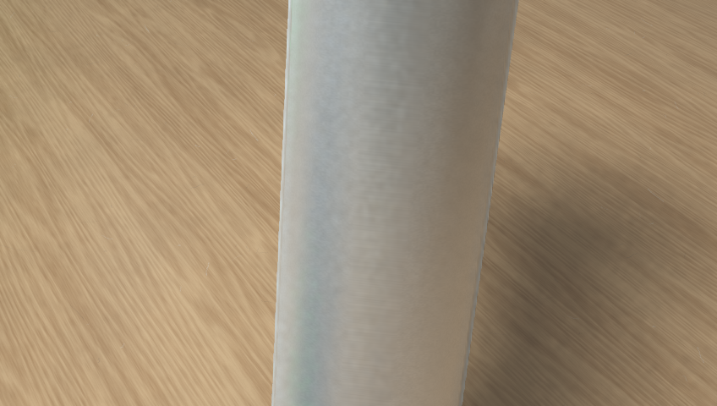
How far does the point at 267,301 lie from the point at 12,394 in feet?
0.591

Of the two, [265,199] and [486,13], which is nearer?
[486,13]

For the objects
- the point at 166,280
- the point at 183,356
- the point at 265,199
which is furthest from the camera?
the point at 265,199

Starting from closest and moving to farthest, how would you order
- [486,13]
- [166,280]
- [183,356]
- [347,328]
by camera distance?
[486,13] < [347,328] < [183,356] < [166,280]

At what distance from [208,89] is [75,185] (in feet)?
0.626

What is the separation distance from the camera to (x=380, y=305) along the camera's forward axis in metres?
0.296

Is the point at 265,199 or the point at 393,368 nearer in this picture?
the point at 393,368

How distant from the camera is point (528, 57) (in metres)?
1.007

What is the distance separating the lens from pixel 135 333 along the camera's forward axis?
65.0cm

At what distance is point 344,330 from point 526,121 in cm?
63.0

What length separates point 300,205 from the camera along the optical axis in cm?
29.7

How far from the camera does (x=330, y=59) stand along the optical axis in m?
0.271

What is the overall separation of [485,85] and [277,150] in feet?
1.882

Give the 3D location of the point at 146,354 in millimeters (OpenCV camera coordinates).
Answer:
(-141, 101, 634)

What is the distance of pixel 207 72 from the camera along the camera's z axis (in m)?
0.956

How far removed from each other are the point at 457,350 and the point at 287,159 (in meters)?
0.087

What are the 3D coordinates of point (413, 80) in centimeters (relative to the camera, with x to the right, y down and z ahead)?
(1.5, -3.4, 26.7)

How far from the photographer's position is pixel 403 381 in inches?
12.18

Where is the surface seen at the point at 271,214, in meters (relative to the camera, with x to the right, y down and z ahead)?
(-0.070, 0.009, 0.765)

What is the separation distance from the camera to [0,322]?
0.654 m

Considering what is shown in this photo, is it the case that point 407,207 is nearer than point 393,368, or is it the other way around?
point 407,207

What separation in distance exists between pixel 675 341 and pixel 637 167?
22.0 cm

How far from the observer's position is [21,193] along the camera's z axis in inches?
30.61
